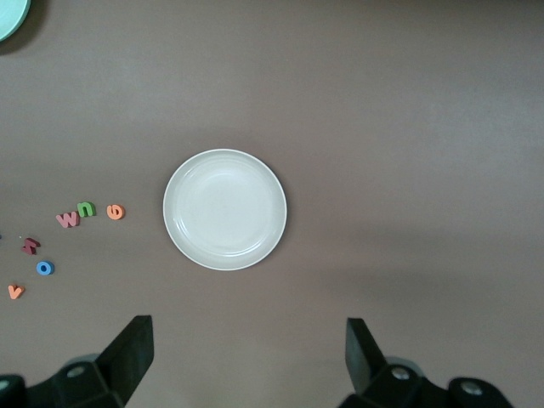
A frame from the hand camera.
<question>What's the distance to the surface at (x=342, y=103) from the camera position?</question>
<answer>Depth: 52.0 centimetres.</answer>
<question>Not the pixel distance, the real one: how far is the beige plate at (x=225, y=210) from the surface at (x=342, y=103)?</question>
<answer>~25.5 centimetres</answer>
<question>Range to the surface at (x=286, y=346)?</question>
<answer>Roughly 59.7 centimetres from the viewpoint.</answer>
